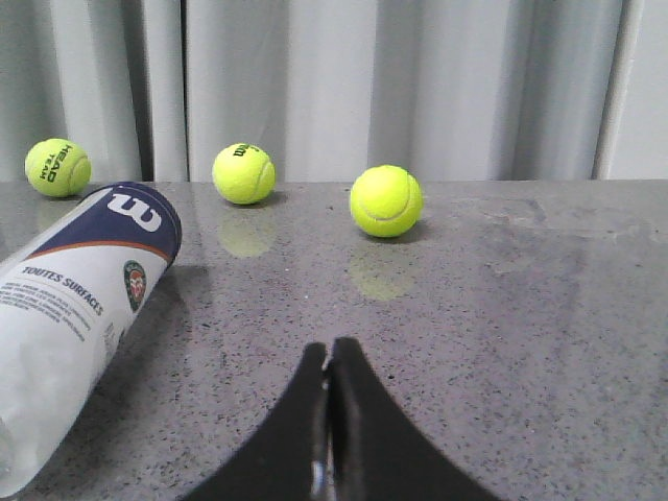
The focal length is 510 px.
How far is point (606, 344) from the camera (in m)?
0.31
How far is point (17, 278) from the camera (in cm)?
23.0
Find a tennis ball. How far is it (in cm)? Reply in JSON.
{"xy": [386, 195], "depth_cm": 44.5}
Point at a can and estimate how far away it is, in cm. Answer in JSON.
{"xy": [77, 286], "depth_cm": 24.3}
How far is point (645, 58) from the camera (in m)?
0.61
